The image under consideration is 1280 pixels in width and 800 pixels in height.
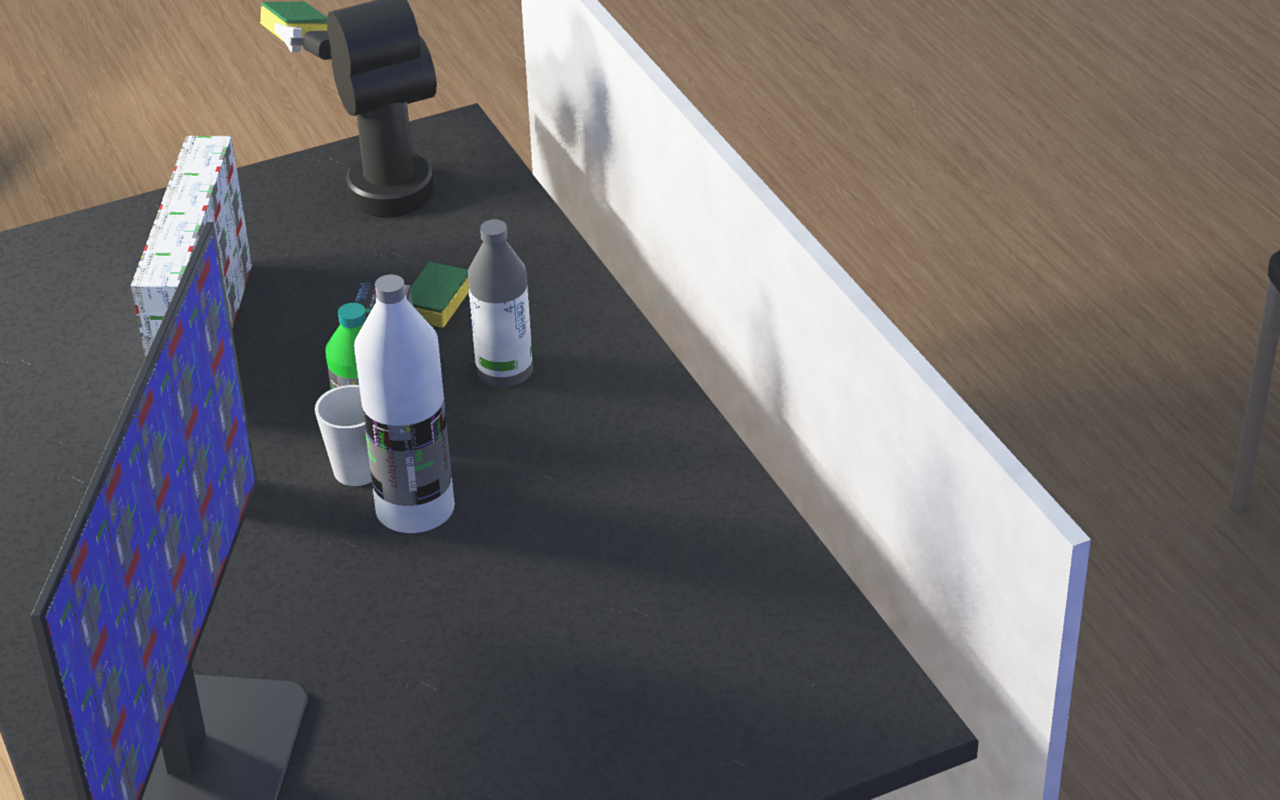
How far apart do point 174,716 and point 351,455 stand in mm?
453

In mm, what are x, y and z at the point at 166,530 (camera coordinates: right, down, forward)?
(-436, 120, 2234)

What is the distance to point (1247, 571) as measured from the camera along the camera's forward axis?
11.568ft

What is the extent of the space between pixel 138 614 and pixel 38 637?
0.770ft

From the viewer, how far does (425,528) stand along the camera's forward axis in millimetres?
2676

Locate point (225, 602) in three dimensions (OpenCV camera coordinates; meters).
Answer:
(-0.445, 0.217, 2.599)

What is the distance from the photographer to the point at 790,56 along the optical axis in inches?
183.20

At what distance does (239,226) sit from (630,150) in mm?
501

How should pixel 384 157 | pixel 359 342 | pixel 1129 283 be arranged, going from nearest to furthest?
pixel 359 342
pixel 384 157
pixel 1129 283

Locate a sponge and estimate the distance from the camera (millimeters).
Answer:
(292, 16), 3343 millimeters

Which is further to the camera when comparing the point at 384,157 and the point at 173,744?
the point at 384,157

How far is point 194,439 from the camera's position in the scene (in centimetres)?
230.6

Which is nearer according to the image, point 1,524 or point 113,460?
point 113,460

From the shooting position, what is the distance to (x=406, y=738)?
8.006ft

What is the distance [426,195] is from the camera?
3155 mm

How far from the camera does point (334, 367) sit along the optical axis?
8.942 feet

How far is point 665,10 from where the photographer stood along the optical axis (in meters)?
4.80

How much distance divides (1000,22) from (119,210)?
214.1cm
